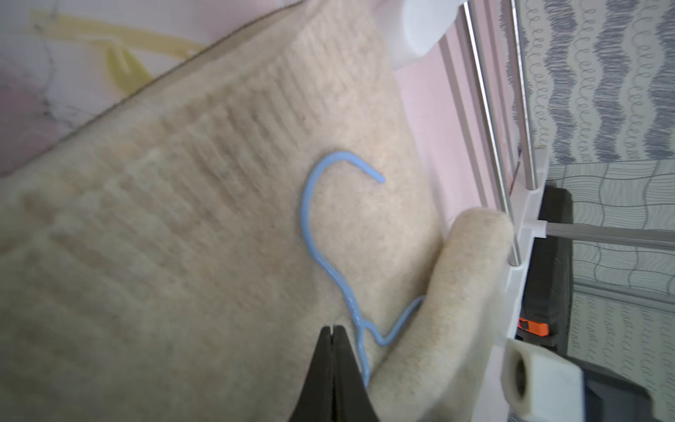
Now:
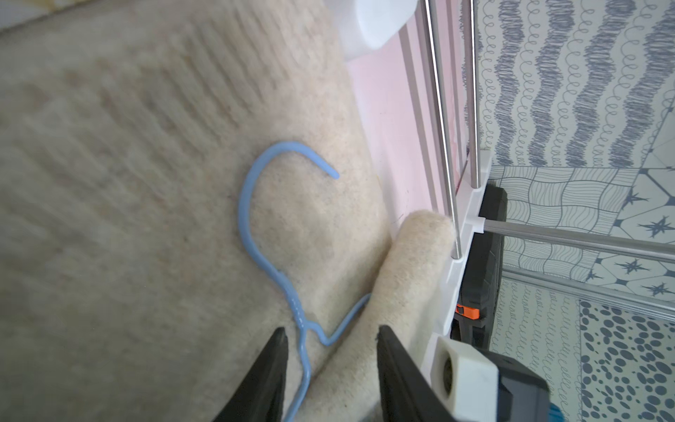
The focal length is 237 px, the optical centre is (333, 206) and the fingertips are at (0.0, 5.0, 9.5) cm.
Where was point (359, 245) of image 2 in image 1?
[412, 242]
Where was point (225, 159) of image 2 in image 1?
[301, 160]
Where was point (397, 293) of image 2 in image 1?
[455, 287]
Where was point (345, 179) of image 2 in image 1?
[396, 179]
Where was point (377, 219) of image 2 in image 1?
[428, 218]
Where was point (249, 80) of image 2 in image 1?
[317, 95]
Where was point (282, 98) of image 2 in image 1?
[342, 108]
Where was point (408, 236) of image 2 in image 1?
[461, 233]
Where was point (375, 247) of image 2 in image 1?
[428, 245]
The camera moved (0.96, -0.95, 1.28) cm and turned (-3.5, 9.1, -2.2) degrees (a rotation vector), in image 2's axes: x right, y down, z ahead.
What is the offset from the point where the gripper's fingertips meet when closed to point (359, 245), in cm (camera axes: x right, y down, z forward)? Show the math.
Same point in image 1: (412, 242)
Lens distortion: small
Without the rotation = (412, 242) rotated by (3.5, -9.1, 2.2) degrees = (370, 228)
Shift in y = 228 - 245 = -17 px
Pixels from centre = 228 - 206 = 22 px
Depth = (focal length · move down - pixels from centre · move ahead) / shift = (237 · (-0.95) - 22 · 1.28) / (-17) = (-225.15 - 28.16) / (-17) = -253.31 / (-17) = 14.9 cm
Right of the camera ≈ 1.7 cm
Down from the camera ≈ 2.3 cm
From the fingertips = (right, down, depth) - fingertips = (1.7, 2.3, 14.9) - (0.0, 5.0, 9.5) = (1.7, -2.7, 5.4) cm
Would closing now pinch that exact spot? no
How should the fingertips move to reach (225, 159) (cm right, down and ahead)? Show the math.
Same point in image 1: (301, 160)
Lens distortion: small
Without the rotation = (301, 160) rotated by (3.5, -9.1, 2.2) degrees = (263, 141)
Shift in x = 263 - 225 = 38 px
Pixels from centre = 263 - 333 = -70 px
Depth = (focal length · move right - pixels from centre · move ahead) / shift = (237 · 0.96 - (-70) · 1.28) / 38 = (227.52 - (-89.6)) / 38 = 317.12 / 38 = 8.3 cm
Right of the camera ≈ -3.8 cm
Down from the camera ≈ -1.5 cm
From the fingertips = (right, down, depth) - fingertips = (-3.8, -1.5, 8.3) - (0.0, 5.0, 9.5) = (-3.8, -6.5, -1.2) cm
Would closing now pinch that exact spot? no
